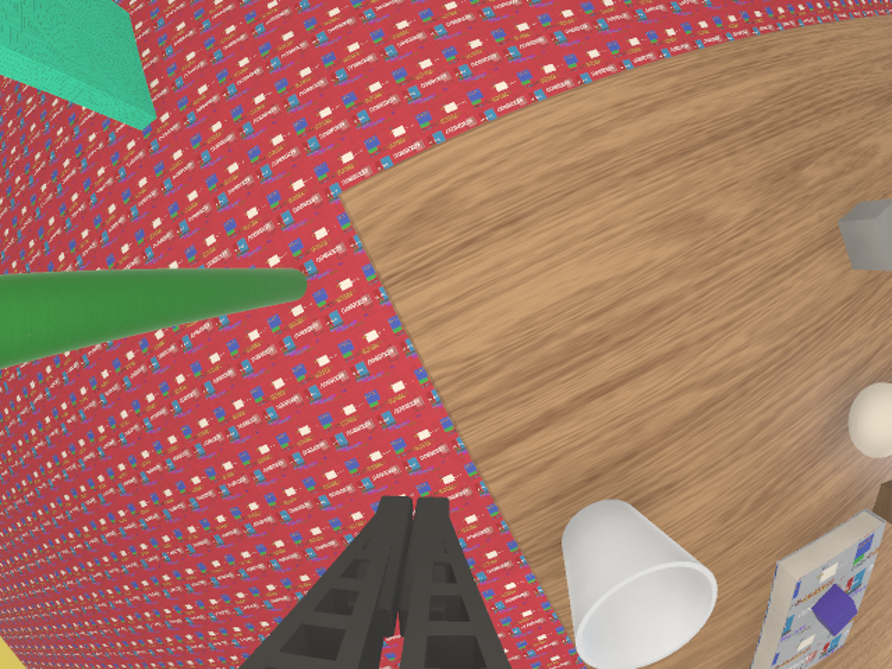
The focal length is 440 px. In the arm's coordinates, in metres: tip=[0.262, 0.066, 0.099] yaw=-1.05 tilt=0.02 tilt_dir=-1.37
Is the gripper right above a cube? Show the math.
Cube: pixel (869, 234)
Where the gripper would land: (432, 383)
Offset right in the picture ≈ 0.298 m
Offset up in the picture ≈ 0.101 m
Picture right, in the arm's axes = (cos(yaw), sin(yaw)) = (cos(-1.05), sin(-1.05)) = (0.498, -0.867)
Picture up, in the arm's axes = (-sin(yaw), cos(yaw)) = (0.867, 0.498)
Move = offset right × picture right + offset up × picture up = 0.298 × (0.498, -0.867) + 0.101 × (0.867, 0.498) = (0.236, -0.208) m
New position = tip + move = (0.262, 0.066) + (0.236, -0.208) = (0.498, -0.142) m
Length of the move = √(0.236² + (-0.208)²) = 0.315 m
Lined up (within 0.02 m)? 0.315 ≥ 0.02, so no
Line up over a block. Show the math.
Block: pixel (835, 609)
Where the gripper would land: (432, 383)
Offset right in the picture ≈ 0.336 m
Offset up in the picture ≈ -0.198 m
Picture right, in the arm's axes = (cos(yaw), sin(yaw)) = (cos(-1.05), sin(-1.05)) = (0.498, -0.867)
Picture up, in the arm's axes = (-sin(yaw), cos(yaw)) = (0.867, 0.498)
Move = offset right × picture right + offset up × picture up = 0.336 × (0.498, -0.867) + (-0.198) × (0.867, 0.498) = (-0.004, -0.390) m
New position = tip + move = (0.262, 0.066) + (-0.004, -0.390) = (0.258, -0.324) m
Length of the move = √((-0.004)² + (-0.390)²) = 0.390 m
Lined up before moving (within 0.02 m)? 0.390 ≥ 0.02, so no
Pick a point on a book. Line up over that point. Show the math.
Book: pixel (807, 584)
Where the gripper would land: (432, 383)
Offset right in the picture ≈ 0.304 m
Offset up in the picture ≈ -0.173 m
Picture right, in the arm's axes = (cos(yaw), sin(yaw)) = (cos(-1.05), sin(-1.05)) = (0.498, -0.867)
Picture up, in the arm's axes = (-sin(yaw), cos(yaw)) = (0.867, 0.498)
Move = offset right × picture right + offset up × picture up = 0.304 × (0.498, -0.867) + (-0.173) × (0.867, 0.498) = (0.001, -0.350) m
New position = tip + move = (0.262, 0.066) + (0.001, -0.350) = (0.263, -0.284) m
Length of the move = √(0.001² + (-0.350)²) = 0.350 m
Lined up before moving (within 0.02 m)? 0.350 ≥ 0.02, so no
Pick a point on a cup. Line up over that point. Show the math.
Cup: pixel (640, 606)
Where the gripper would land: (432, 383)
Offset right in the picture ≈ 0.125 m
Offset up in the picture ≈ -0.130 m
Picture right, in the arm's axes = (cos(yaw), sin(yaw)) = (cos(-1.05), sin(-1.05)) = (0.498, -0.867)
Picture up, in the arm's axes = (-sin(yaw), cos(yaw)) = (0.867, 0.498)
Move = offset right × picture right + offset up × picture up = 0.125 × (0.498, -0.867) + (-0.130) × (0.867, 0.498) = (-0.050, -0.173) m
New position = tip + move = (0.262, 0.066) + (-0.050, -0.173) = (0.212, -0.107) m
Length of the move = √((-0.050)² + (-0.173)²) = 0.180 m
Lined up before moving (within 0.02 m)? 0.180 ≥ 0.02, so no
